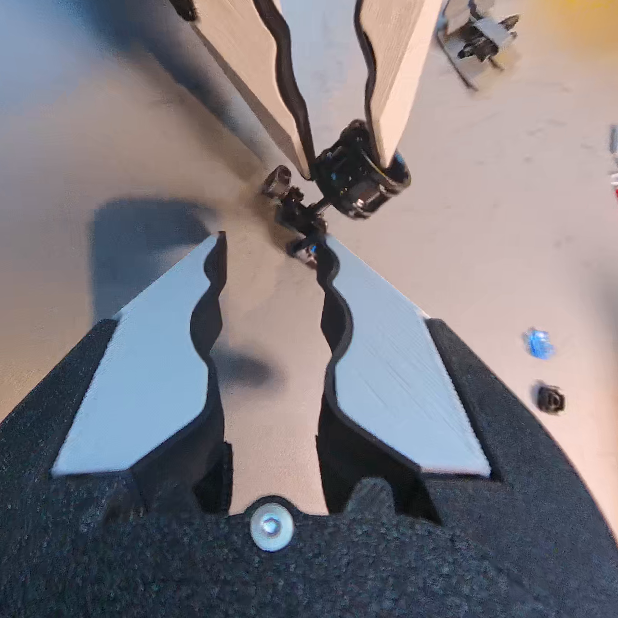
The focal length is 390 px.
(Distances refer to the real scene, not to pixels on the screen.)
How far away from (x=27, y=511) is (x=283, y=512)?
0.124 ft

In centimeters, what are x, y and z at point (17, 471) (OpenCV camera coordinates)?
(-4.7, 2.5, 6.0)

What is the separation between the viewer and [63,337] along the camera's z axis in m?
0.13

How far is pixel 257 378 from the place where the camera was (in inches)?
6.16

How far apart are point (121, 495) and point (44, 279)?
0.10 metres

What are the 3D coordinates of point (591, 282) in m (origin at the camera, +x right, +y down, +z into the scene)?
(0.176, -0.019, 0.262)

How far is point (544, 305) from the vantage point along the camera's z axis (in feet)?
0.79

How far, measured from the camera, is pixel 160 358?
8.1cm

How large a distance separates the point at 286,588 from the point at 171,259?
120 millimetres

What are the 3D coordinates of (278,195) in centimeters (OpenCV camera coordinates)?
(-1.4, -4.9, 16.0)

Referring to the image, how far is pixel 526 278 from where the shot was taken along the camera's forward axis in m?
0.23

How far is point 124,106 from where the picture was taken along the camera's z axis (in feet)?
0.46

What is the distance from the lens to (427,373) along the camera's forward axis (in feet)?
0.27

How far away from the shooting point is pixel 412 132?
0.21 metres

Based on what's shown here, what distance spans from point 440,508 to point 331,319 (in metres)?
0.06

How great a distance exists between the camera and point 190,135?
0.15m
